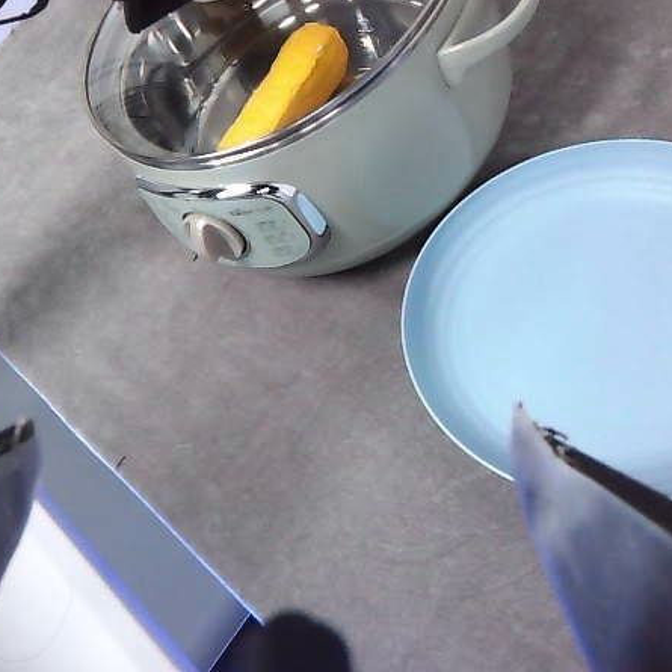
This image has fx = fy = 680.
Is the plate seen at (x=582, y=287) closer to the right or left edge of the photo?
Right
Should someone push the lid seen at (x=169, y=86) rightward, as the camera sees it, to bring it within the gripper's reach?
Yes
